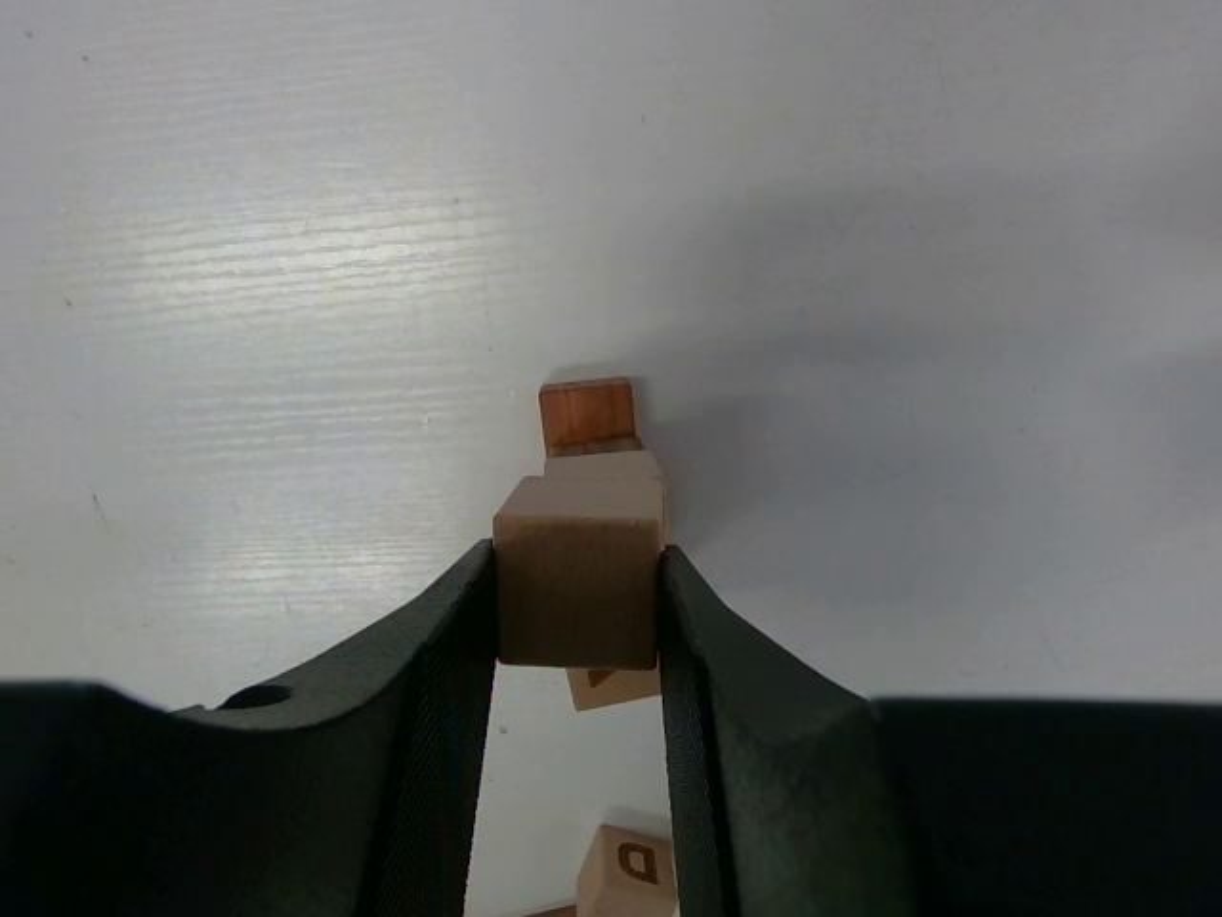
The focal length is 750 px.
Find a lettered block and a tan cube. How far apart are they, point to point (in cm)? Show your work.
Lettered block: at (625, 879), depth ≈ 27.5 cm
Tan cube: at (579, 543), depth ≈ 13.7 cm
Offset across the image ≈ 14.0 cm
Depth offset = 27.5 - 13.7 = 13.8 cm
Total distance = √(offset across the image² + depth offset²) = √(14.0² + 13.8²) = 19.7 cm
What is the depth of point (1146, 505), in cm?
27.3
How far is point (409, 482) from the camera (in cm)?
25.8
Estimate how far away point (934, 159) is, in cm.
23.8
